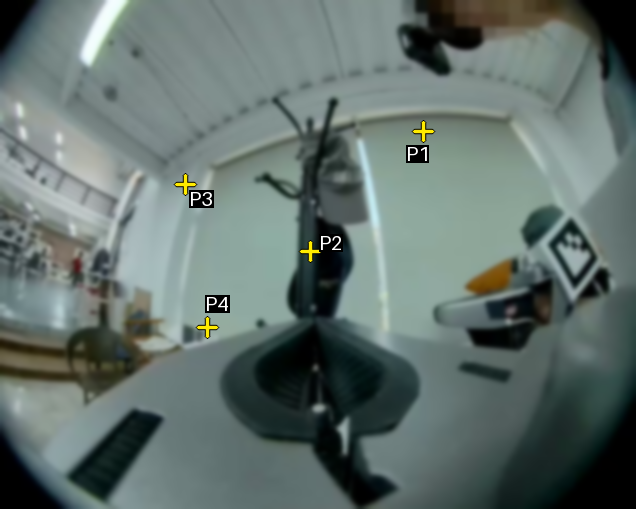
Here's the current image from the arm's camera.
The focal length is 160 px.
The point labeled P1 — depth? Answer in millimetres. Roughly 1023 millimeters.
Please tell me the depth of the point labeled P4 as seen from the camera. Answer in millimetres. Around 1131 millimeters.
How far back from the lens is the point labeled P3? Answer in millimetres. The point labeled P3 sits about 1456 millimeters away.
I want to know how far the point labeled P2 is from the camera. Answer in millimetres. The point labeled P2 sits about 359 millimeters away.
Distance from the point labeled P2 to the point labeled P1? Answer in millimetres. About 1531 millimeters, straight-line.
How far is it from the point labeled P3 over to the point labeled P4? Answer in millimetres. roughly 1562 millimeters
